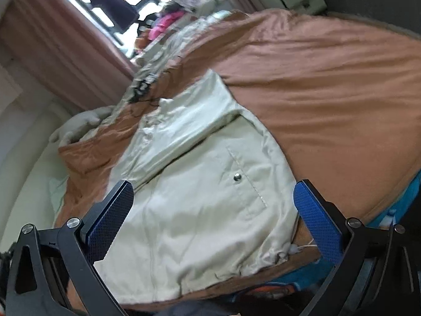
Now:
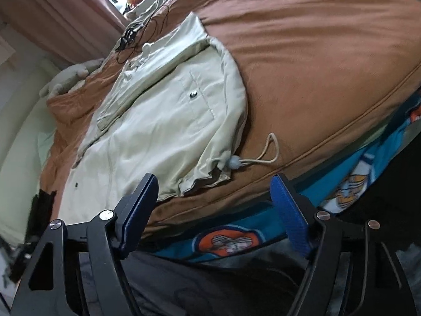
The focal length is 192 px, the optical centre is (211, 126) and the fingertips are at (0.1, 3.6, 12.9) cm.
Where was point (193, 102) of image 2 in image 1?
[239, 186]
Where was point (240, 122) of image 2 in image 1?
[296, 215]
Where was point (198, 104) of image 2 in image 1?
[246, 190]
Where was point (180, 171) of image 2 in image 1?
[241, 259]
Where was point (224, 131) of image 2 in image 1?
[285, 229]
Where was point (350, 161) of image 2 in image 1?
[379, 218]
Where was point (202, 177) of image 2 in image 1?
[265, 265]
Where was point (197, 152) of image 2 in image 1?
[256, 242]
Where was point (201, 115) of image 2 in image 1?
[251, 203]
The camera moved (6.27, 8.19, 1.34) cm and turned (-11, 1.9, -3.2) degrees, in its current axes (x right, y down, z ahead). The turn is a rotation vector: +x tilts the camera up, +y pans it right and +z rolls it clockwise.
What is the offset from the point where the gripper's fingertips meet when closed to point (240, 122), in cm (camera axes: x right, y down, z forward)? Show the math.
Match in image 1: (296, 215)
Lens distortion: too large to triangulate
Estimated depth ≈ 21.8 cm
Right of the camera = (x − centre x) × depth / focal length = (240 − 211) × 21.8 / 192 = 3.3 cm
Down from the camera = (y − centre y) × depth / focal length = (122 − 126) × 21.8 / 192 = -0.5 cm
Offset = (right, down, depth) − fingertips = (3.3, -0.5, 21.8) − (0.1, 3.6, 12.9) = (3.2, -4.1, 8.9) cm
Would closing now pinch that exact spot? no
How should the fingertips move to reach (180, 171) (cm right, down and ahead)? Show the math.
Match in image 1: (241, 259)
Lens distortion: too large to triangulate
Estimated depth ≈ 23.1 cm
Right of the camera = (x − centre x) × depth / focal length = (180 − 211) × 23.1 / 192 = -3.7 cm
Down from the camera = (y − centre y) × depth / focal length = (171 − 126) × 23.1 / 192 = 5.4 cm
Offset = (right, down, depth) − fingertips = (-3.7, 5.4, 23.1) − (0.1, 3.6, 12.9) = (-3.8, 1.8, 10.2) cm
Would closing now pinch that exact spot? no
